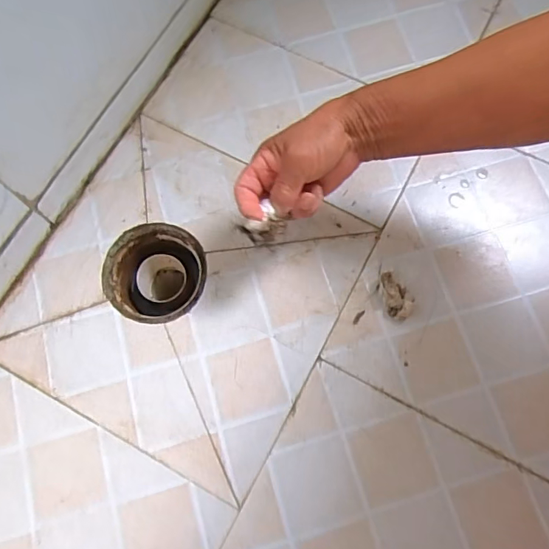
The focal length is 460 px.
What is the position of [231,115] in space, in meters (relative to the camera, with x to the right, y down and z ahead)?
(-0.050, -0.183, 0.536)

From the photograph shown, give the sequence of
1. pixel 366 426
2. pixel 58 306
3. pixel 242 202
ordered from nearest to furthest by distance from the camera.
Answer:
1. pixel 242 202
2. pixel 366 426
3. pixel 58 306

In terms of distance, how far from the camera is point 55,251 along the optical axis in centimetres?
49.0

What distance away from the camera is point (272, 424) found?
43.1 centimetres

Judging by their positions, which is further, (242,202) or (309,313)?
(309,313)

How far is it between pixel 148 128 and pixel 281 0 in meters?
0.237

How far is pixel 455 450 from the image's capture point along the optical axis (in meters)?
0.420

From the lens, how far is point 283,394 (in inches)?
17.31

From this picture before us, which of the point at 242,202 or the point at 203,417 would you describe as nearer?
the point at 242,202

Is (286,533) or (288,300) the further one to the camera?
(288,300)

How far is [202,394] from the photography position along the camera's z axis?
1.452 ft

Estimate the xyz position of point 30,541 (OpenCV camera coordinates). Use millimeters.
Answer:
(-214, 233, 406)

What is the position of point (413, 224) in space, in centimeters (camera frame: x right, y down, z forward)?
(14.6, -5.3, 48.8)

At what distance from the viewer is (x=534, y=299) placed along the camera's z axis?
0.460 meters

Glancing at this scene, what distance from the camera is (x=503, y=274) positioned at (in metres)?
0.471

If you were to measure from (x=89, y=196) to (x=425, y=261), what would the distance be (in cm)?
36.6

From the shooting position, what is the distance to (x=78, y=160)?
486 millimetres

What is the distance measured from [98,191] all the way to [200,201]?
11.4 cm

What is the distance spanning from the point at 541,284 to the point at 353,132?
0.835 feet

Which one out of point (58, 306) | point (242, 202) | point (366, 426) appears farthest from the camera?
point (58, 306)

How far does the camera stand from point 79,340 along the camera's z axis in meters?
0.463

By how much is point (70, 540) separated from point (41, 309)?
8.48 inches

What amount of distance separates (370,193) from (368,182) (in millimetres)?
11
